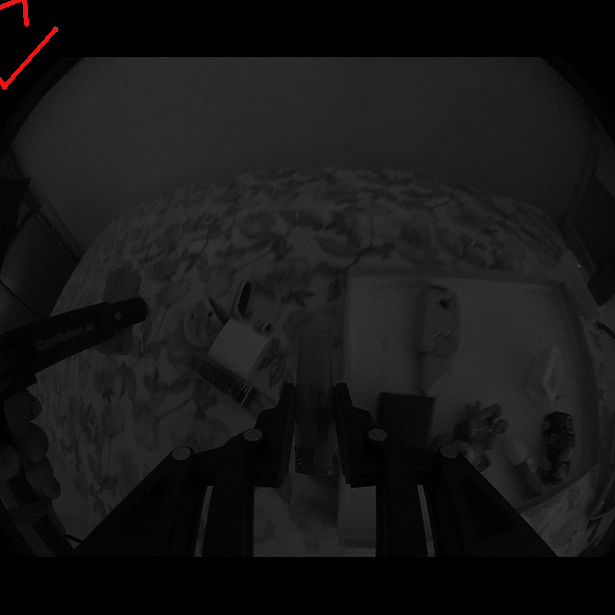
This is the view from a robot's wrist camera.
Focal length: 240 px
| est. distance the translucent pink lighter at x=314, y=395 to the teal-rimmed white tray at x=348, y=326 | 93 millimeters |
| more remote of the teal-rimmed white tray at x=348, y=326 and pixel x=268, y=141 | Pixel x=268, y=141 |
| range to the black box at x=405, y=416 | 144 millimeters |
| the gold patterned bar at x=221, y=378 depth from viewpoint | 199 millimeters |
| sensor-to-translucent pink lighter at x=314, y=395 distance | 111 millimeters |
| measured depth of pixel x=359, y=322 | 216 millimeters |
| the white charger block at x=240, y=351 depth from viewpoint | 194 millimeters |
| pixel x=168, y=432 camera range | 194 millimeters |
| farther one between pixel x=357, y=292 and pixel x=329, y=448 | Pixel x=357, y=292 |
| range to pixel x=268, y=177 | 393 millimeters |
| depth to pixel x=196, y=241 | 310 millimeters |
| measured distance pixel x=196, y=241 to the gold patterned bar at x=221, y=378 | 226 millimeters |
